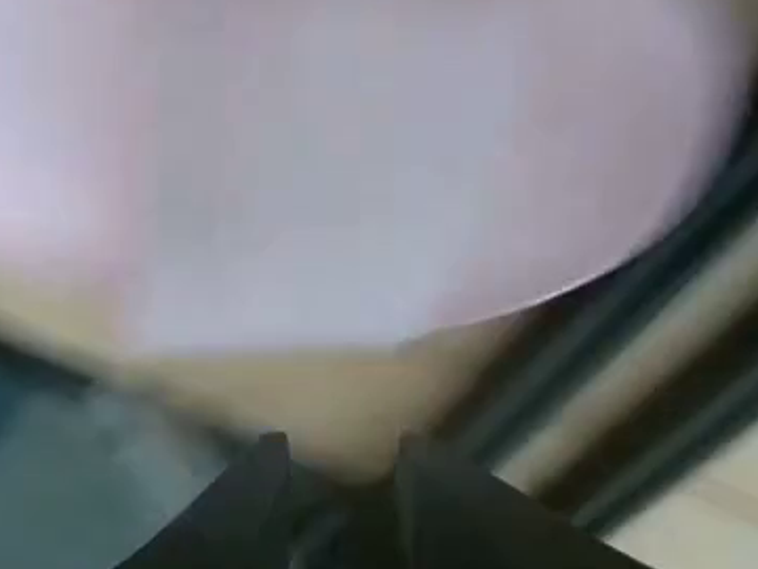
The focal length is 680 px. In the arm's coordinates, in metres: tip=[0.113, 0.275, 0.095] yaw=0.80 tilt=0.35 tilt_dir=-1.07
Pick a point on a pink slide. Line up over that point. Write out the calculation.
Pink slide: pixel (384, 171)
Spot straight below the gripper: (362, 242)
Gap right in the image ≈ 0.004 m
Gap up in the image ≈ 0.018 m
Image right, in the arm's axes = (cos(yaw), sin(yaw)) = (cos(0.80), sin(0.80)) = (0.697, 0.717)
Image up, in the arm's axes = (-sin(yaw), cos(yaw)) = (-0.717, 0.697)
Move = gap right × image right + gap up × image up = 0.004 × (0.697, 0.717) + 0.018 × (-0.717, 0.697) = (-0.010, 0.015) m
New position = tip + move = (0.113, 0.275) + (-0.010, 0.015) = (0.103, 0.290) m
Length of the move = √((-0.010)² + 0.015²) = 0.018 m
Lined up before the move (within 0.02 m)? 0.018 < 0.02, so yes
